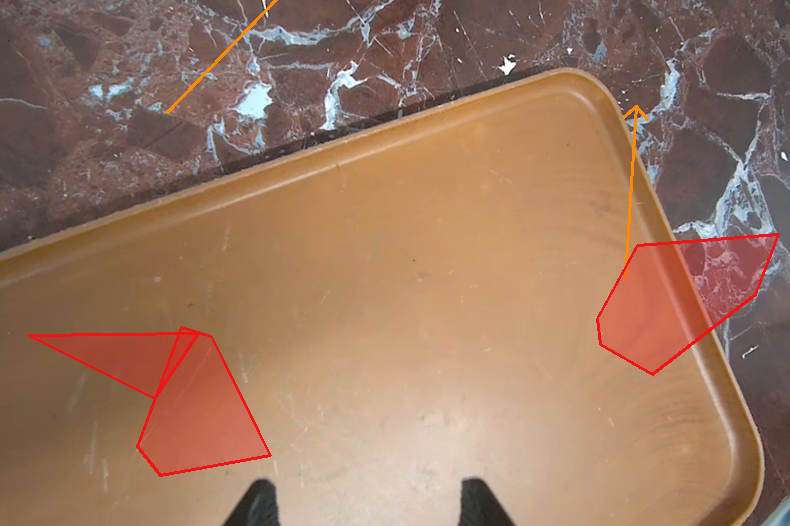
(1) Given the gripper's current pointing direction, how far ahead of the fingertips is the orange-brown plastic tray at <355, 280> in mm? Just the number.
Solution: 135
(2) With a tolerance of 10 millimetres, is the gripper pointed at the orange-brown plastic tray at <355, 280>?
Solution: No
